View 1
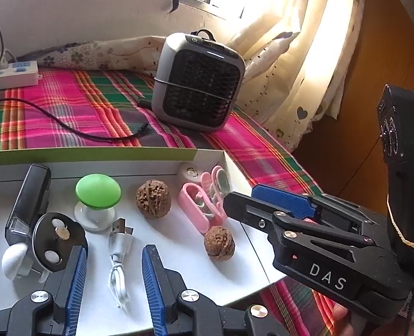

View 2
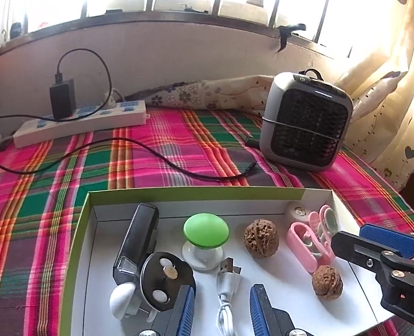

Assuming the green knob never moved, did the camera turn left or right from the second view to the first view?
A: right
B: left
A
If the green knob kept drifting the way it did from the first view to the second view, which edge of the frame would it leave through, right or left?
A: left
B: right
B
